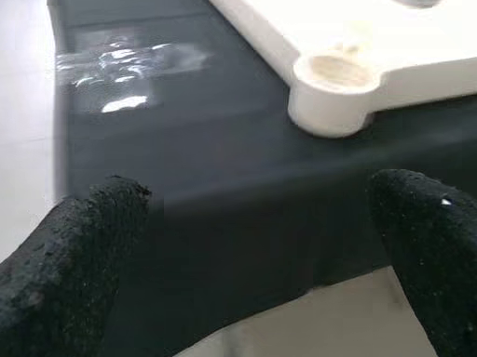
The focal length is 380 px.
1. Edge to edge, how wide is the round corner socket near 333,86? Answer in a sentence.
To fit around the round corner socket near 333,86, the fingers should spread 2.2 inches.
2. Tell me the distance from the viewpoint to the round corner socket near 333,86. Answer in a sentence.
The round corner socket near 333,86 sits 9.8 inches from the camera.
